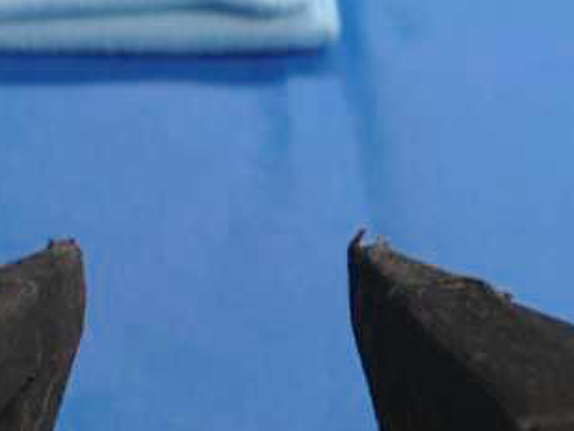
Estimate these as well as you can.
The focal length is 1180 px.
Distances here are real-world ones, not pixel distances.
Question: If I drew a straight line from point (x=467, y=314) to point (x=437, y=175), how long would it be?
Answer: 255 mm

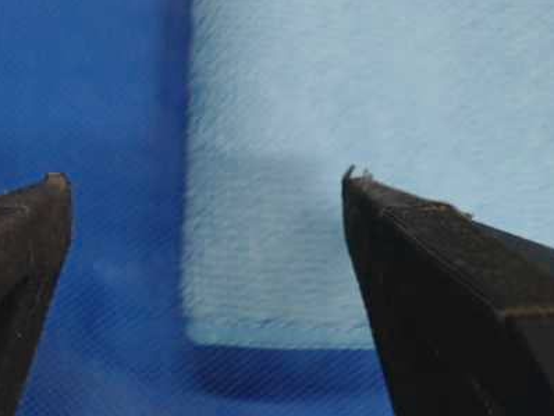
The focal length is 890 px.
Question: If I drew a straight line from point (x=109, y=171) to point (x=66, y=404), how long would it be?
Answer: 46 mm

